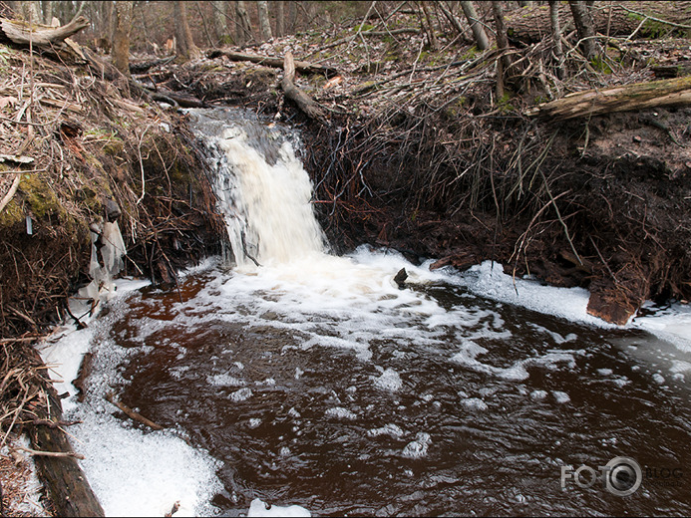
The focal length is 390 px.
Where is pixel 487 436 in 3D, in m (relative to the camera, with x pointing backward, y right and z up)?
(-2.77, 1.00, -1.25)

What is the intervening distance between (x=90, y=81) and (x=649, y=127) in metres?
6.56

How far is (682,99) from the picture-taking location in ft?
14.0

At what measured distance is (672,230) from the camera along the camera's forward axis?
14.3 ft

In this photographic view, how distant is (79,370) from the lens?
3311 millimetres

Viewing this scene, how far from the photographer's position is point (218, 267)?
5490 mm

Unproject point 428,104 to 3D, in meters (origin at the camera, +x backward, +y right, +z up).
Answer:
(-5.65, 1.19, 2.23)

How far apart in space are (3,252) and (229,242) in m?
2.81

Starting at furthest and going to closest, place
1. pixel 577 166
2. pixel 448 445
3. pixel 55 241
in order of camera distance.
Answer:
pixel 577 166, pixel 55 241, pixel 448 445

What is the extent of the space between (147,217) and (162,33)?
16.2 metres

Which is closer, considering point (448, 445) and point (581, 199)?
point (448, 445)

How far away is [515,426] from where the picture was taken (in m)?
2.86

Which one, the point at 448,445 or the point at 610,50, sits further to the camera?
the point at 610,50

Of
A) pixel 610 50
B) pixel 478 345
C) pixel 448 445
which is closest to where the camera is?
pixel 448 445

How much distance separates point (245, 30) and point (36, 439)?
1353 cm

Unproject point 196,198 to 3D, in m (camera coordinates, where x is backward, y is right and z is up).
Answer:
(-5.15, -1.94, 0.79)

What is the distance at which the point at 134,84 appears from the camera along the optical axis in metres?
5.98

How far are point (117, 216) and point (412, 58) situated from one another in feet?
22.2

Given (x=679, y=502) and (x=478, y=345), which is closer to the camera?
(x=679, y=502)

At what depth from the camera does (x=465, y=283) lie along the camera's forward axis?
5347mm

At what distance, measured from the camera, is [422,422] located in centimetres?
288

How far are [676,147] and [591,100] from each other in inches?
41.2

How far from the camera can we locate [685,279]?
15.1 ft
